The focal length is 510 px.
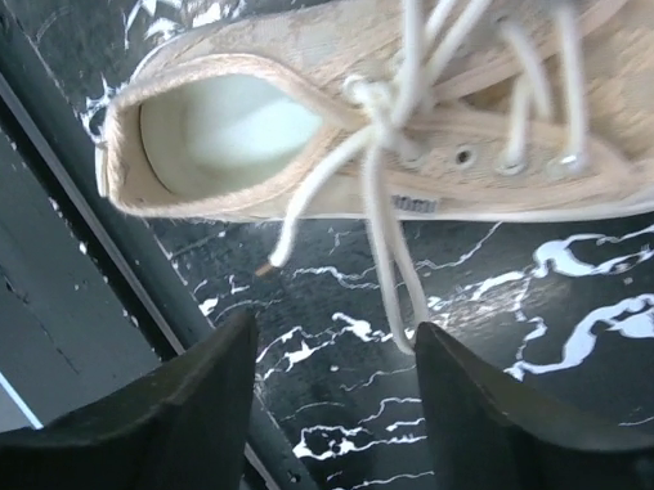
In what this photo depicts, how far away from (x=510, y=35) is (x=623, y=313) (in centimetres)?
14.4

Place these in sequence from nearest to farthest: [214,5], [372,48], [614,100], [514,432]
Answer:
[514,432] → [372,48] → [614,100] → [214,5]

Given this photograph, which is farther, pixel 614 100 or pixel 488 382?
pixel 614 100

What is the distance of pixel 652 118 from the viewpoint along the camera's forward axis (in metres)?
0.16

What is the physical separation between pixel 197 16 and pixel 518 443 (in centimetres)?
22.0

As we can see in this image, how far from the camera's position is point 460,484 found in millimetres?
95

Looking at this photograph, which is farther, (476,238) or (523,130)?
(476,238)

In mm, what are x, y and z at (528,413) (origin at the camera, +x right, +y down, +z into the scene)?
(32, 27, 78)

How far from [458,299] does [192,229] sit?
0.458 feet

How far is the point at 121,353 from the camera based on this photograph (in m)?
0.30

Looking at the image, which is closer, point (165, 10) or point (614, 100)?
point (614, 100)

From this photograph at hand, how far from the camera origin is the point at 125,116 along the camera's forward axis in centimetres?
16.8

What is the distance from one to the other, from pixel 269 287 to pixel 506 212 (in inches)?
5.29

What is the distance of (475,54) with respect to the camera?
0.15 metres

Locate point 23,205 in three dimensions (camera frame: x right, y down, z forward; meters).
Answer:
(-0.168, -0.022, 0.282)

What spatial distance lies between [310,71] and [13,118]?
20.3 centimetres

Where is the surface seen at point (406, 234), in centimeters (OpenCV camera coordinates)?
(3.7, -0.5, 23.6)

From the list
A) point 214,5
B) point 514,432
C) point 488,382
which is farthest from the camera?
point 214,5

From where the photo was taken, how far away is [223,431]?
0.11 m

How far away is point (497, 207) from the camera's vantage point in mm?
168

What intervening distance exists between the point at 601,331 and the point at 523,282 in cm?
4.3

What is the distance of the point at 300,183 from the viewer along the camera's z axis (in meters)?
0.17

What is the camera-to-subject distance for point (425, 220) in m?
0.23
